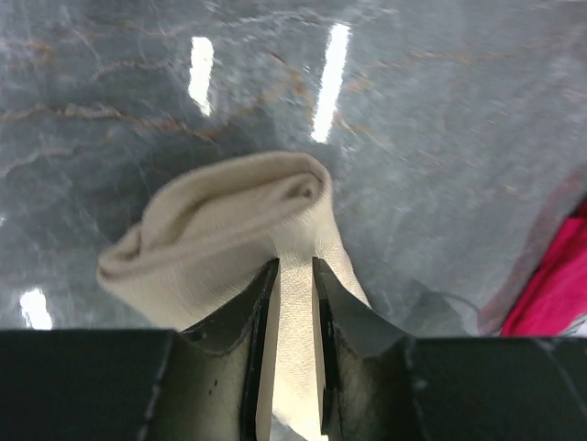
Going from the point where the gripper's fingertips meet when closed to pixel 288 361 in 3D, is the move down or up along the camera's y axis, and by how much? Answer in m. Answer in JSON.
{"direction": "down", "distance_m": 0.053}

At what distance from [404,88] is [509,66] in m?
0.068

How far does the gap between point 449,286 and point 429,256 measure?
0.060 meters

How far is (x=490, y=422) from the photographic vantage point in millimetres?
29

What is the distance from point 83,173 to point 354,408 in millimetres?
104

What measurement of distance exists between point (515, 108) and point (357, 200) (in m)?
0.110

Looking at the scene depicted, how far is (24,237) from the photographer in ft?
0.375

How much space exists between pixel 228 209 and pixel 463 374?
112mm

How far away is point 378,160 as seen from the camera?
171 millimetres

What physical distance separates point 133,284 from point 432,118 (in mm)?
150

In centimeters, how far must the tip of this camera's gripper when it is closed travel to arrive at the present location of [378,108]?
7.6

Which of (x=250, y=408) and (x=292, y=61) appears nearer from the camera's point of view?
(x=250, y=408)

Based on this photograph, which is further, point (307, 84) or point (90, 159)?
point (307, 84)

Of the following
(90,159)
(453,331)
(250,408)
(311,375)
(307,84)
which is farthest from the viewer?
(453,331)

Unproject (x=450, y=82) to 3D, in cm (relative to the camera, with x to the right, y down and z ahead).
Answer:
(7.1, -6.5, 16.6)

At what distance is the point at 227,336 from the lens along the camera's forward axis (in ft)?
0.241

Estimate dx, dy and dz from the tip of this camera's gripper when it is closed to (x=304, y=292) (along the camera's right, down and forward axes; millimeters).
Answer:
(4, 13, 12)

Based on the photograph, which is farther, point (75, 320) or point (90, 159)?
point (75, 320)

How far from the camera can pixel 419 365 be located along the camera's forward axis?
1.45 inches

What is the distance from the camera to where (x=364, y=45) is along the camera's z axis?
134 mm

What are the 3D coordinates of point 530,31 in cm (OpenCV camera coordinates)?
(11.3, -9.2, 17.3)

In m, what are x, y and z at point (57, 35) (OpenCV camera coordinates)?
(-0.062, -0.048, 0.091)

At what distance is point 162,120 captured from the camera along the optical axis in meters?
0.115

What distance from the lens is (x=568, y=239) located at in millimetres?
337

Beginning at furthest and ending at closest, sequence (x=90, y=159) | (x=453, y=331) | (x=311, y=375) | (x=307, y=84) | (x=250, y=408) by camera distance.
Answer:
(x=453, y=331) > (x=311, y=375) > (x=307, y=84) > (x=90, y=159) > (x=250, y=408)

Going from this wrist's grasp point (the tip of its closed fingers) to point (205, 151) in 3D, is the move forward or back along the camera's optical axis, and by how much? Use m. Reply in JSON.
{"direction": "back", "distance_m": 0.022}

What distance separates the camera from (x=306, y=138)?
5.72 inches
